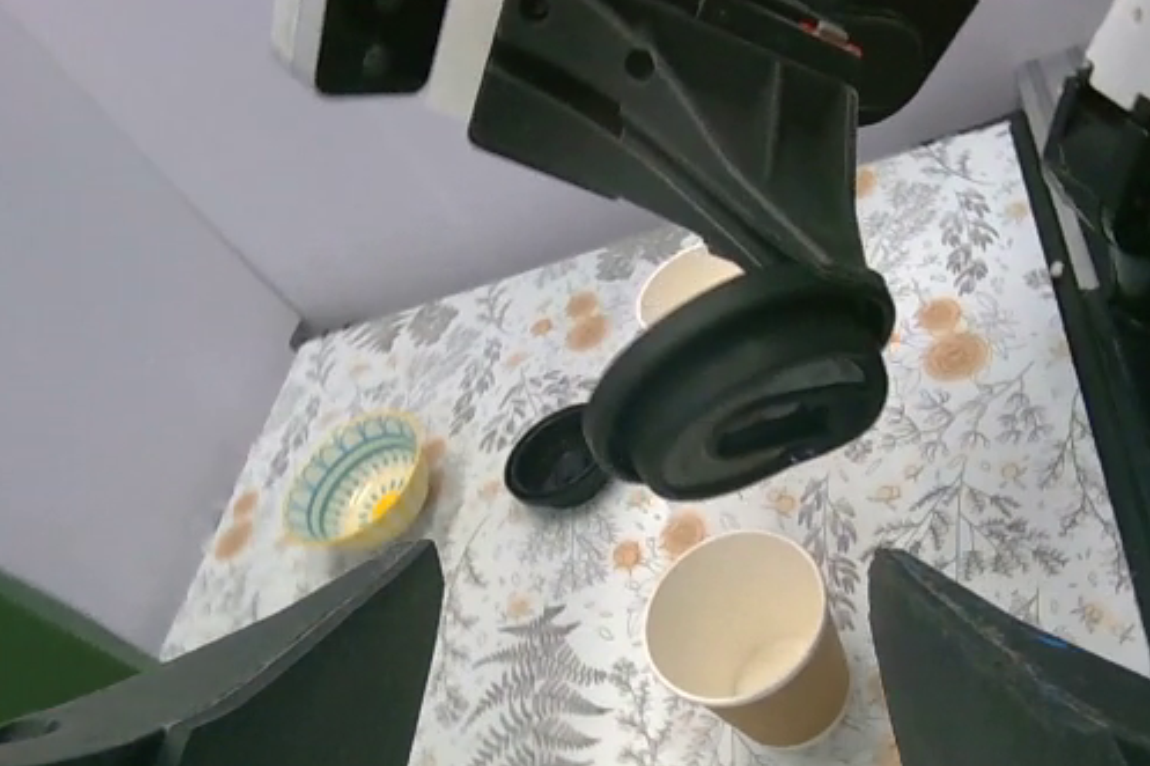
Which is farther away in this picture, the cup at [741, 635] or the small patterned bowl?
The small patterned bowl

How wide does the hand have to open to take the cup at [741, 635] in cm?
8.5 centimeters

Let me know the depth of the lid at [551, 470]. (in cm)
64.8 centimeters

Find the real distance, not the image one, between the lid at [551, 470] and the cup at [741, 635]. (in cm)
22.7 centimeters

